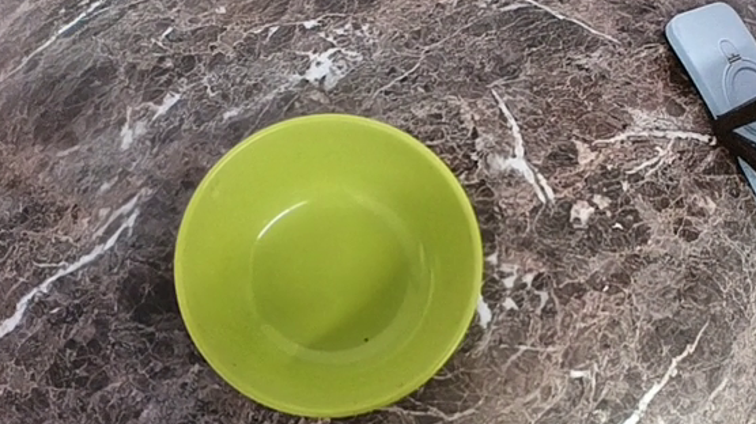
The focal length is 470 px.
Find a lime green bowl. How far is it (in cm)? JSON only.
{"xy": [331, 253], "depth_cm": 20.1}
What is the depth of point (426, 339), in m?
0.171
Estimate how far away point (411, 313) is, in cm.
19.1
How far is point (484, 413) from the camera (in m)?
0.200
